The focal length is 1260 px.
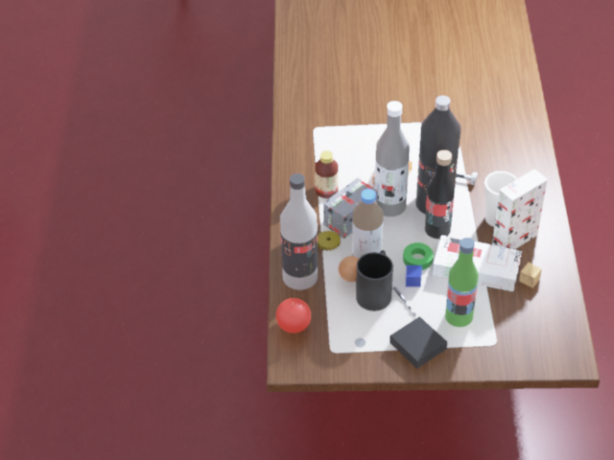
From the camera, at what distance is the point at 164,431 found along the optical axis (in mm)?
3209

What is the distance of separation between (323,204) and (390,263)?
248 millimetres

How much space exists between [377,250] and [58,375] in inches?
41.94

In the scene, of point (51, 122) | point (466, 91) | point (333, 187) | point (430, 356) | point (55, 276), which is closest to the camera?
point (430, 356)

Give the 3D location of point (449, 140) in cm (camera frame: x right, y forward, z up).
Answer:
(30.5, 269.4, 19.2)

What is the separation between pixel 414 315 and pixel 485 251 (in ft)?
0.73

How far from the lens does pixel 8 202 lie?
3774 millimetres

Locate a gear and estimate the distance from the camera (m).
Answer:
[328, 241], 2.803 m

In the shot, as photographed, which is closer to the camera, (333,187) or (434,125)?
(434,125)

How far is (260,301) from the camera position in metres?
3.50

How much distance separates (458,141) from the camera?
8.919 ft

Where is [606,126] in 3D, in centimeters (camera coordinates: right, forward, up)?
(94.3, 396.1, 32.7)

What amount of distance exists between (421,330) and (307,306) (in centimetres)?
24.2

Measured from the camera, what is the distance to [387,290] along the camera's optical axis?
2.64 meters

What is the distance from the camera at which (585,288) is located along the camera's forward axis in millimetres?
3509

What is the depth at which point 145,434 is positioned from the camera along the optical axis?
3.20m

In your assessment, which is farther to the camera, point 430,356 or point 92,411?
point 92,411

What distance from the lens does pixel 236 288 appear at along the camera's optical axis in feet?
11.58
